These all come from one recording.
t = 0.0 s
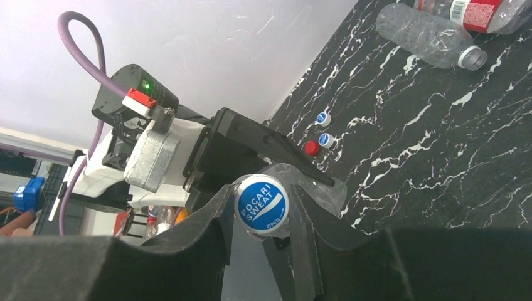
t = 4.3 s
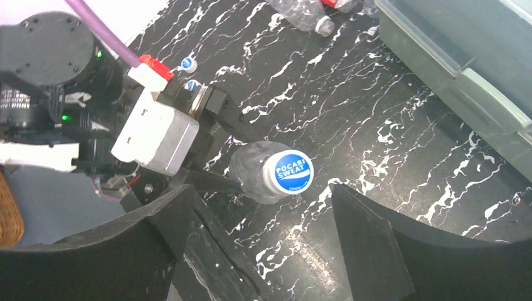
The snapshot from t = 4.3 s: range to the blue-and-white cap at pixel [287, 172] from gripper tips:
32 millimeters
